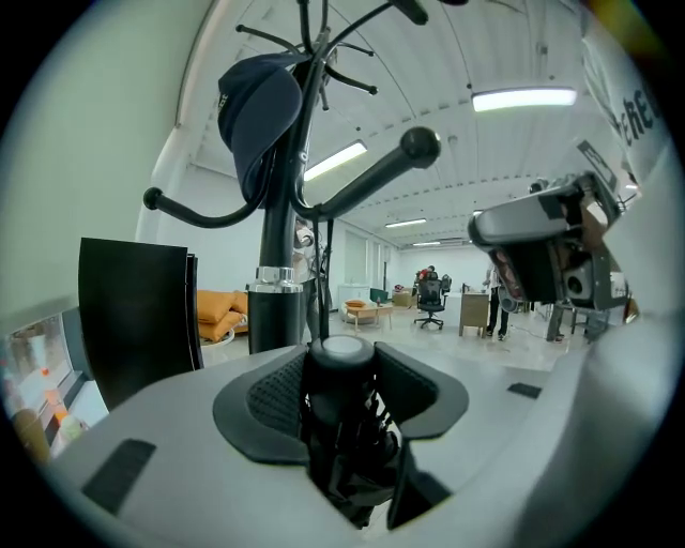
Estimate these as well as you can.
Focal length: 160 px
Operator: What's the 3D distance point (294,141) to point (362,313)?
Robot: about 259.4 cm
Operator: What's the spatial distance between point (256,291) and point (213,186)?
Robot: about 295.2 cm
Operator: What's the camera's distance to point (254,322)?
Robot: about 12.5 cm
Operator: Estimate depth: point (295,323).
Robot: about 13.9 cm
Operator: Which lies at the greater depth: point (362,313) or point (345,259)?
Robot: point (345,259)
